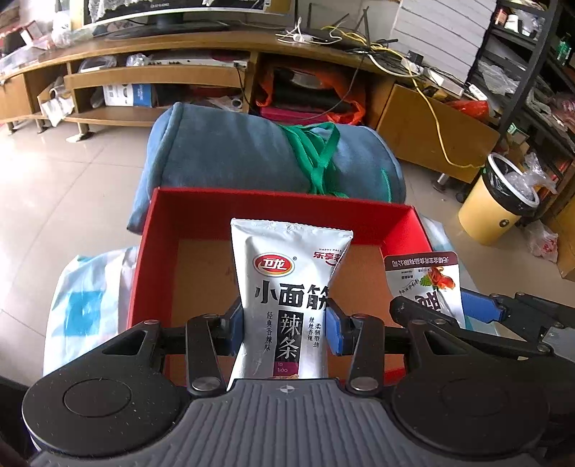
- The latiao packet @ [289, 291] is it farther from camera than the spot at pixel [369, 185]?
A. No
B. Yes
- A. No
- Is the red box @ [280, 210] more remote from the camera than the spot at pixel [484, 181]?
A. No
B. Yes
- A. No
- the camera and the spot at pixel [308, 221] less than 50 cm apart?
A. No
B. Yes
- B. Yes
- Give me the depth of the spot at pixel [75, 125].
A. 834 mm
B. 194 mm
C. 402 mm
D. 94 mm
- A. 834 mm
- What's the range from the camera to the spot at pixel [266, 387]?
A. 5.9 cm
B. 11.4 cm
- A. 5.9 cm
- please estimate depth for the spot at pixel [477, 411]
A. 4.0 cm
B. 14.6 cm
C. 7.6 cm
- A. 4.0 cm
